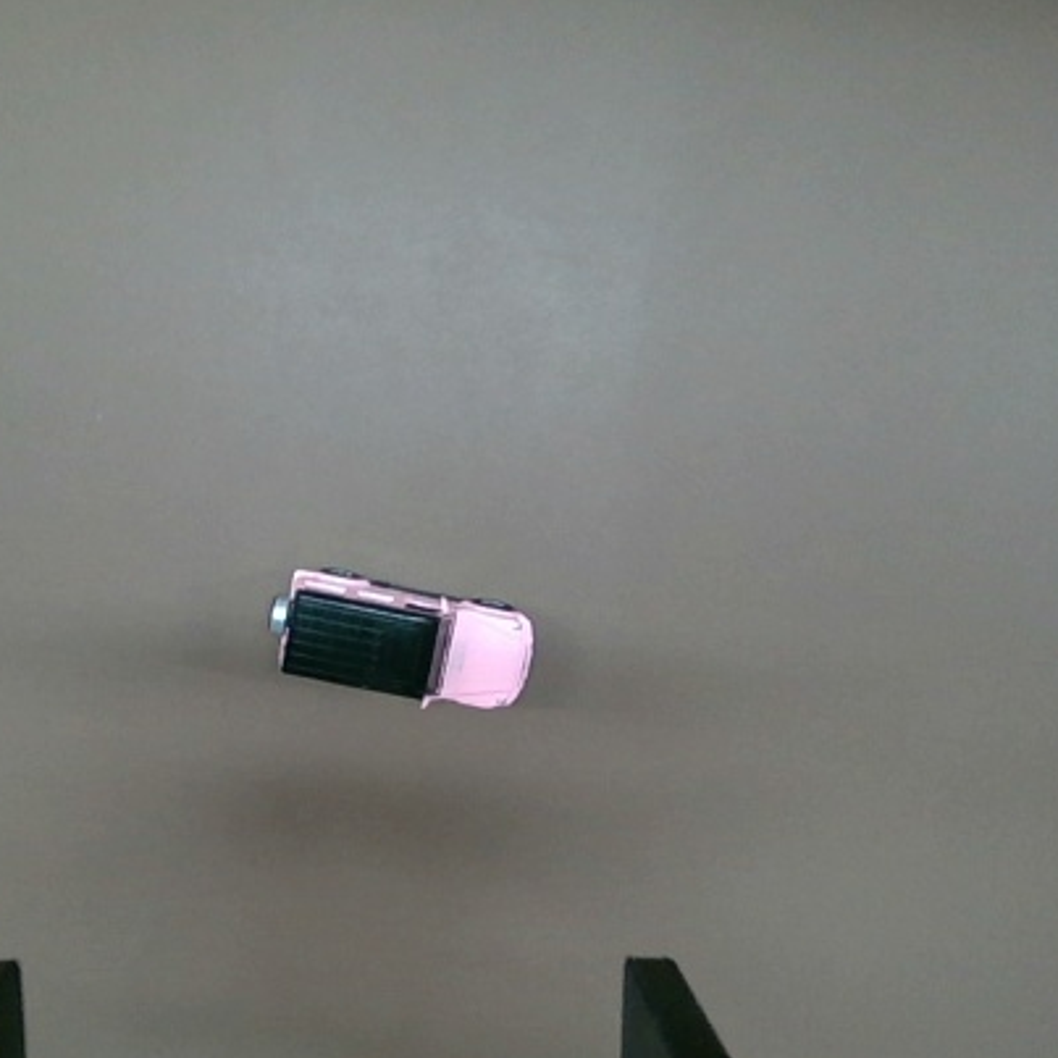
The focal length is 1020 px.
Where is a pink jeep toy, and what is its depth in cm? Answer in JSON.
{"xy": [360, 634], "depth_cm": 47.0}
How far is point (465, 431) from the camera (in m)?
0.52
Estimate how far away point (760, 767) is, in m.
0.54
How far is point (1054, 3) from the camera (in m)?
0.47
